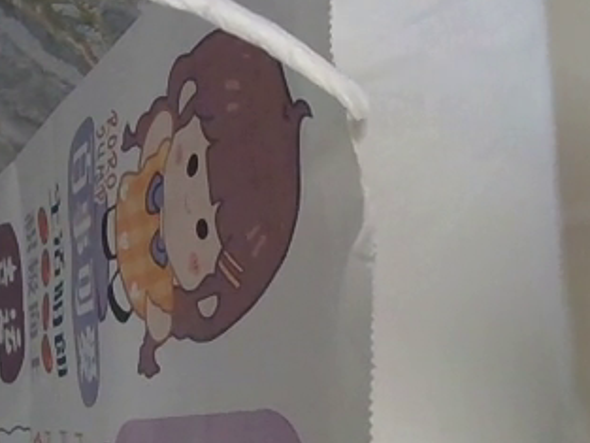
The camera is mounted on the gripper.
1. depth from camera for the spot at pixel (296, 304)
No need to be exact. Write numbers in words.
six inches
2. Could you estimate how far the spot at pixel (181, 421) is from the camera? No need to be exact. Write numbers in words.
seven inches
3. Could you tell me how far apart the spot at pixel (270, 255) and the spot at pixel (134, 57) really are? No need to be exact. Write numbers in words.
four inches
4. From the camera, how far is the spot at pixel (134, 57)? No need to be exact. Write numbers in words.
eight inches
